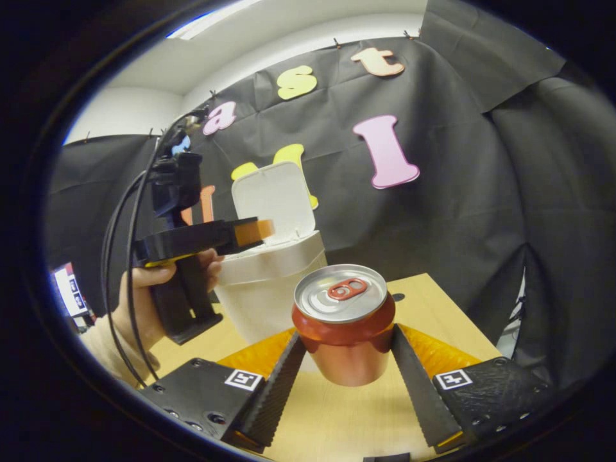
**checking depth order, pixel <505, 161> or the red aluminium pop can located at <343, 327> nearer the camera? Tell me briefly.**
the red aluminium pop can located at <343, 327>

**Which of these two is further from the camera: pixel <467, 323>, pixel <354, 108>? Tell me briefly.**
The farther one is pixel <354, 108>.

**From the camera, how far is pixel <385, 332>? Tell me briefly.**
The depth is 0.097 m.

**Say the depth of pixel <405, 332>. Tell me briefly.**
I'd estimate 0.107 m.

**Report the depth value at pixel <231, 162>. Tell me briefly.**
It's 0.828 m away.

